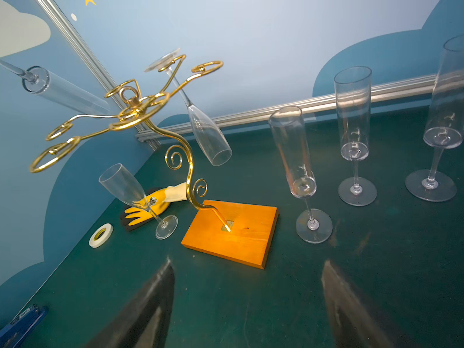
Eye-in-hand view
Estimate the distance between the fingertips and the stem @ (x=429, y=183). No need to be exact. 44 centimeters
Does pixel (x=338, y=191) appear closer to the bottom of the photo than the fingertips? no
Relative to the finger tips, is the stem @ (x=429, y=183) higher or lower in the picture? higher
